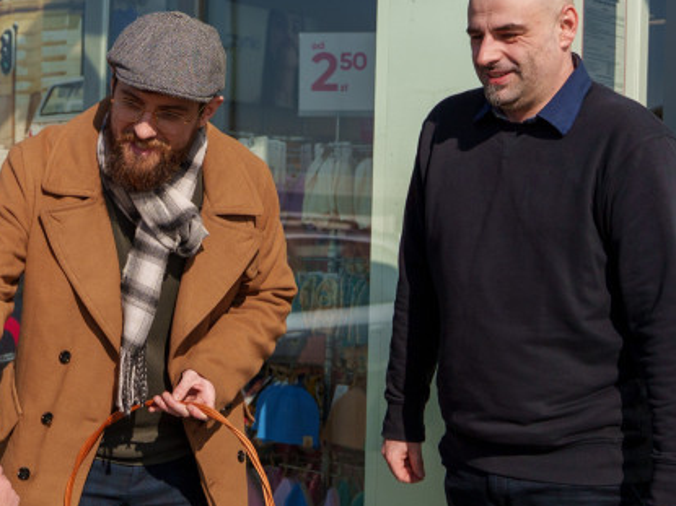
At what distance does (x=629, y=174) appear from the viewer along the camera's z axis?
3.09m

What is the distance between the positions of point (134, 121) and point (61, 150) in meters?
0.29

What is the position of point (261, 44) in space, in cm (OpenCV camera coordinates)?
(-24, -64, 470)

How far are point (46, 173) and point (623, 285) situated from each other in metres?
1.30

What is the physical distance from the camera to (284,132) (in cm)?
466

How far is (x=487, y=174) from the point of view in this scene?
327cm

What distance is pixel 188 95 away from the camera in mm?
3149

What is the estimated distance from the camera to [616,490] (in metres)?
3.18

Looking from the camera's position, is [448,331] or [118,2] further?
[118,2]

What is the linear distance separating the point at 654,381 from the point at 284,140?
1.88 metres

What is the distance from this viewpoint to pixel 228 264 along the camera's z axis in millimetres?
3402

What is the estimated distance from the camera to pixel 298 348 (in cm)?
466

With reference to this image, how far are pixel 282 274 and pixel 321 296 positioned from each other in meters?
1.03

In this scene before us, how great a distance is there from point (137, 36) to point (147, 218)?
0.40 m

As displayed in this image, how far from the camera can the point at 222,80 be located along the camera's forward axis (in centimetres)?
326

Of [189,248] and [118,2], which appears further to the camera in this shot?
[118,2]

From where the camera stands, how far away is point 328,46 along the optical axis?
4552mm

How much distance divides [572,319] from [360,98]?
1.48 meters

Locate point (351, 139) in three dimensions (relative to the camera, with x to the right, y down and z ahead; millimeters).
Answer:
(35, -334, 4486)

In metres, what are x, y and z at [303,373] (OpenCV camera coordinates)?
(-0.11, 0.37, 4.66)
